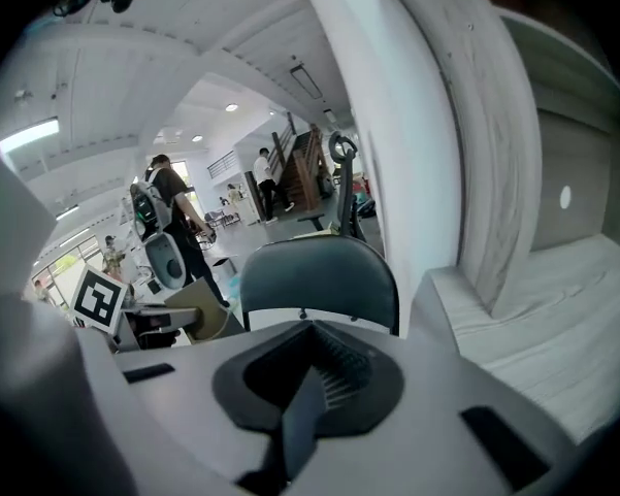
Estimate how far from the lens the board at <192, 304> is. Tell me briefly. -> Somewhere near 8.8 in.
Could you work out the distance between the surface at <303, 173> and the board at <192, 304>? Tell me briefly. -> About 123.2 in apart.
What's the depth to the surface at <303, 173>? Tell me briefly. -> The depth is 115.2 in.
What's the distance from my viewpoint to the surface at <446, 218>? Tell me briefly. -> 7.7 in.
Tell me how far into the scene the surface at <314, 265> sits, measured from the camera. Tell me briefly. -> Depth: 13.1 in.
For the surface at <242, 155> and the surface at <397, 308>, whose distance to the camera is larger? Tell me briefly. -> The surface at <242, 155>.
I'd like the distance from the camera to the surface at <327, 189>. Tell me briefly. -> Somewhere near 159.7 in.
